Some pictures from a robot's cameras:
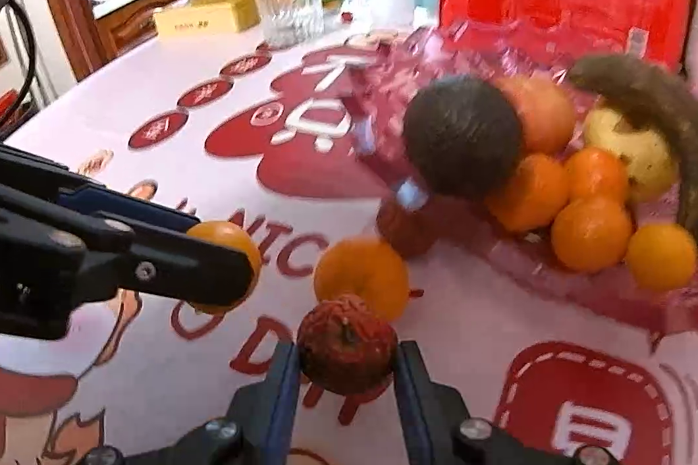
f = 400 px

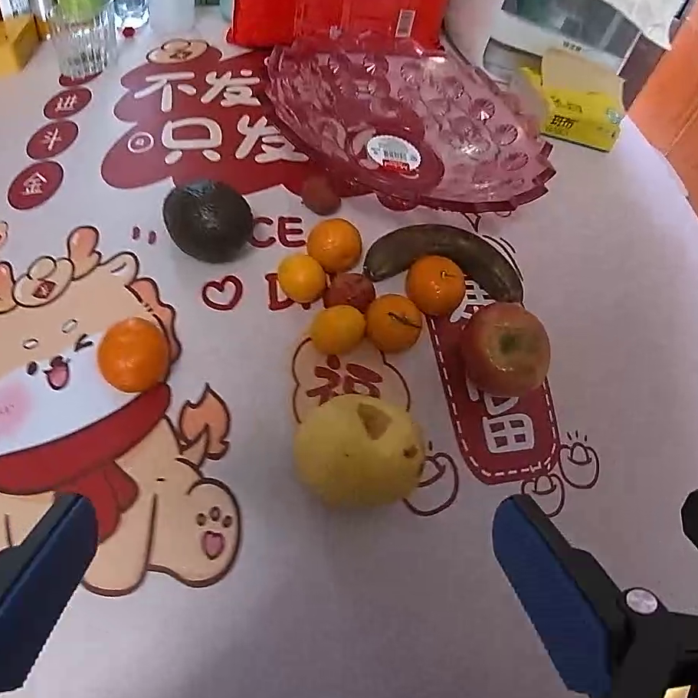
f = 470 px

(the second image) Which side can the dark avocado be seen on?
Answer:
left
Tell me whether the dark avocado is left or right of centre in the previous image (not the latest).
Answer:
right
